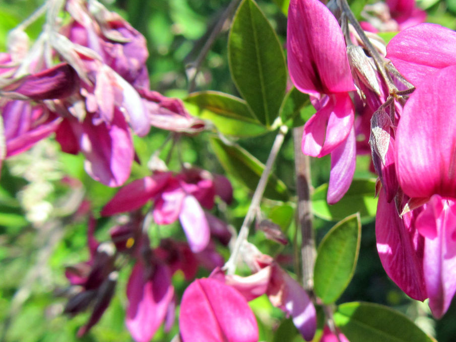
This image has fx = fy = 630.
Seen from the camera, the pink flower @ column 445, row 177 lies at a depth of 4.0 centimetres.
As the crow flies, the thin twig @ column 254, row 201 to the green leaf @ column 256, row 61 is 1.2 centimetres.
The thin twig @ column 254, row 201 has a depth from the camera of 5.3 centimetres.
